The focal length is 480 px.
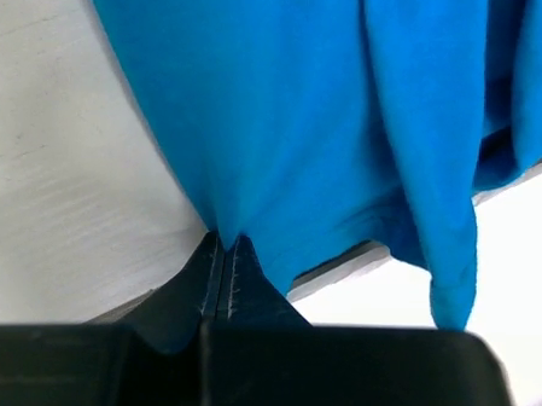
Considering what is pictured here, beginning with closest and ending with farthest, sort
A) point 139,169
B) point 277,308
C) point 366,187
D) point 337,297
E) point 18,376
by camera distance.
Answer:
1. point 18,376
2. point 277,308
3. point 139,169
4. point 366,187
5. point 337,297

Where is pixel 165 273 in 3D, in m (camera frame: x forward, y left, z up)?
(0.156, 0.035, -0.023)

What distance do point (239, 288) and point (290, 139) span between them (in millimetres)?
58

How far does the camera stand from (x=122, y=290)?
150mm

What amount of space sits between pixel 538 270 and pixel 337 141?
220mm

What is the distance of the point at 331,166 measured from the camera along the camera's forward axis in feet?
0.51

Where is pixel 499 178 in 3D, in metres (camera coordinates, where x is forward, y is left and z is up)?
(0.193, -0.091, 0.010)

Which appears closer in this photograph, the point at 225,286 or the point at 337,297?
the point at 225,286

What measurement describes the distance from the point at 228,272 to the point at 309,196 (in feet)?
0.19

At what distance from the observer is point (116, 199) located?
5.06 inches

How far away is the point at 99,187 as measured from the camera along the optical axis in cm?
12.3

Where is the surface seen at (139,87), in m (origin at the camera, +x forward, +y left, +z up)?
(0.113, 0.033, 0.029)

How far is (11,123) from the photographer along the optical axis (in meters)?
0.10

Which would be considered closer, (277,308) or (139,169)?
(277,308)

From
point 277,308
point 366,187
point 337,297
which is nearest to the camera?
point 277,308

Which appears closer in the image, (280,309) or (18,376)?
(18,376)

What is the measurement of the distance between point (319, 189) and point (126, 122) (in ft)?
0.22

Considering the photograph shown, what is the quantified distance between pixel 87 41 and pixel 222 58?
0.03 m

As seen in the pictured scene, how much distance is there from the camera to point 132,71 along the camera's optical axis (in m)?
0.11

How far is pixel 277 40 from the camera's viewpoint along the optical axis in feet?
0.40

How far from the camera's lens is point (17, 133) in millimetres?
104

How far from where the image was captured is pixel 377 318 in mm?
236

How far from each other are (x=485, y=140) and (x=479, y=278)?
0.10 meters
